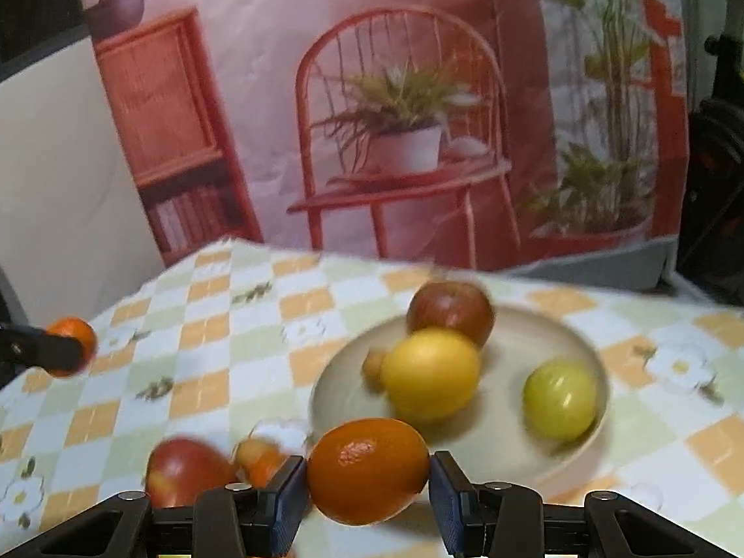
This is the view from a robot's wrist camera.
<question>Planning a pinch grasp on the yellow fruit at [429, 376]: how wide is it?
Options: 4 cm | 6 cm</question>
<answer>6 cm</answer>
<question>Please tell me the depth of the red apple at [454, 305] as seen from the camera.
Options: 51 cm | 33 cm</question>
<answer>33 cm</answer>
